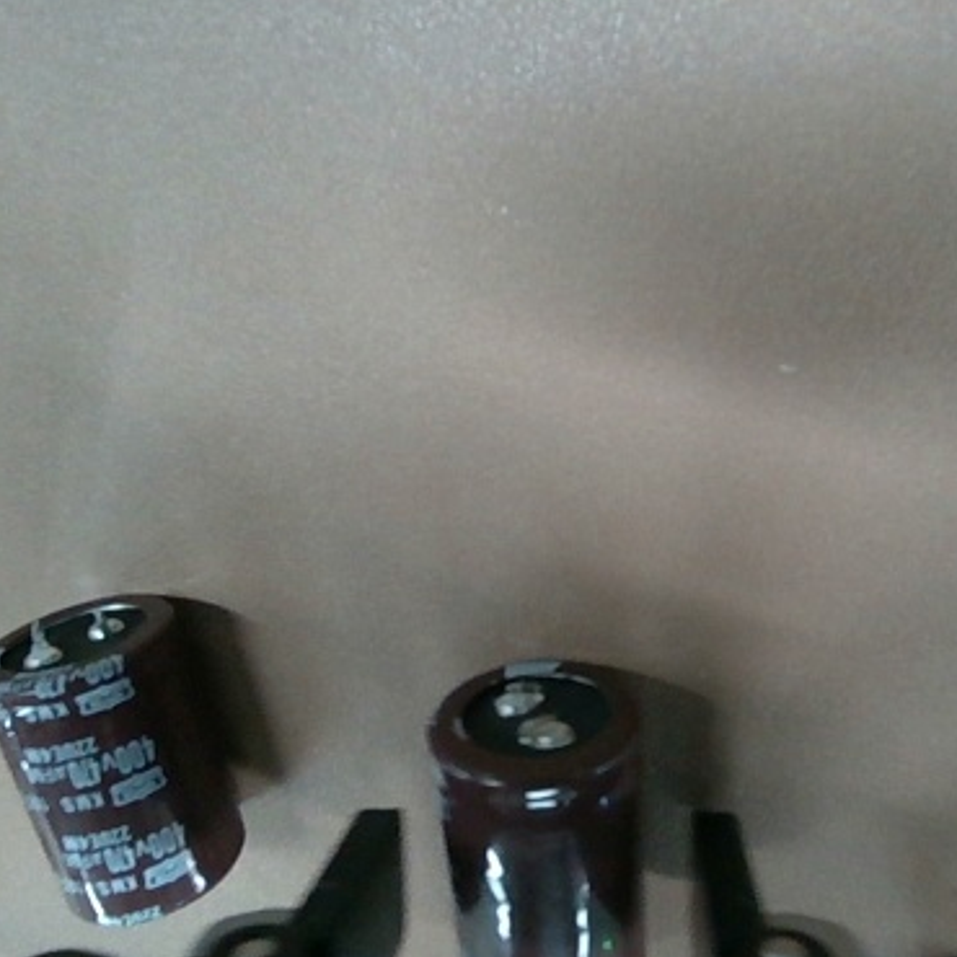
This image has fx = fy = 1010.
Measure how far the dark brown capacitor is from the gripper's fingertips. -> around 3.5 cm
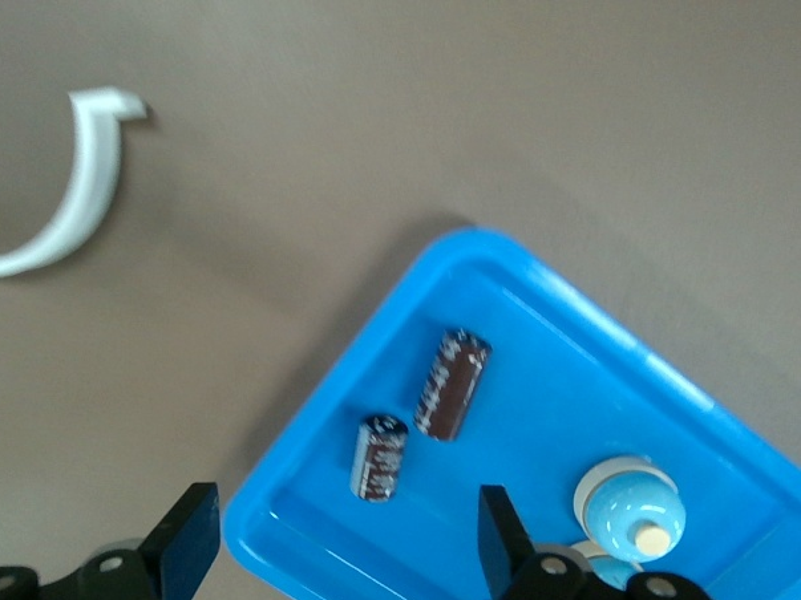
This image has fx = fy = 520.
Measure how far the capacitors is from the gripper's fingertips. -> around 14.8 cm
